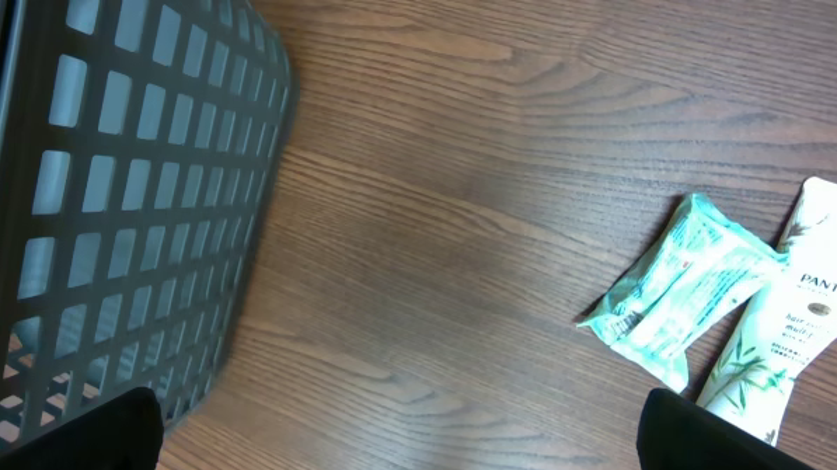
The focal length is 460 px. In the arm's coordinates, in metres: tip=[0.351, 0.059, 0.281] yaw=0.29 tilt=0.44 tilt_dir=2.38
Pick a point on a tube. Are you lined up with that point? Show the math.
Tube: at (787, 330)
Where the gripper would land: (469, 268)
Gap right in the picture ≈ 0.220 m
Gap up in the picture ≈ -0.033 m
Picture right, in the arm's axes = (cos(yaw), sin(yaw)) = (cos(0.29), sin(0.29)) = (0.958, 0.286)
Picture up, in the arm's axes = (-sin(yaw), cos(yaw)) = (-0.286, 0.958)
Move = gap right · picture right + gap up · picture up = 0.220 · (0.958, 0.286) + (-0.033) · (-0.286, 0.958) = (0.220, 0.031) m
New position = tip + move = (0.351, 0.059) + (0.220, 0.031) = (0.571, 0.090) m
Distance to move = √(0.220² + 0.031²) = 0.222 m
Lined up (within 0.02 m)? 0.222 ≥ 0.02, so no
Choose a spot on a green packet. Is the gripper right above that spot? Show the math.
Green packet: at (708, 264)
Where the gripper would land: (469, 268)
Gap right in the picture ≈ 0.164 m
Gap up in the picture ≈ 0.012 m
Picture right, in the arm's axes = (cos(yaw), sin(yaw)) = (cos(0.29), sin(0.29)) = (0.958, 0.286)
Picture up, in the arm's axes = (-sin(yaw), cos(yaw)) = (-0.286, 0.958)
Move = gap right · picture right + gap up · picture up = 0.164 · (0.958, 0.286) + 0.012 · (-0.286, 0.958) = (0.154, 0.058) m
New position = tip + move = (0.351, 0.059) + (0.154, 0.058) = (0.505, 0.117) m
Distance to move = √(0.154² + 0.058²) = 0.165 m
Lined up (within 0.02 m)? 0.165 ≥ 0.02, so no
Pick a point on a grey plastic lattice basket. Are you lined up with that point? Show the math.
Grey plastic lattice basket: at (126, 111)
Where the gripper would land: (469, 268)
Gap right in the picture ≈ -0.140 m
Gap up in the picture ≈ 0.087 m
Picture right, in the arm's axes = (cos(yaw), sin(yaw)) = (cos(0.29), sin(0.29)) = (0.958, 0.286)
Picture up, in the arm's axes = (-sin(yaw), cos(yaw)) = (-0.286, 0.958)
Move = gap right · picture right + gap up · picture up = -0.140 · (0.958, 0.286) + 0.087 · (-0.286, 0.958) = (-0.159, 0.043) m
New position = tip + move = (0.351, 0.059) + (-0.159, 0.043) = (0.192, 0.102) m
Distance to move = √((-0.159)² + 0.043²) = 0.165 m
Lined up (within 0.02 m)? 0.165 ≥ 0.02, so no
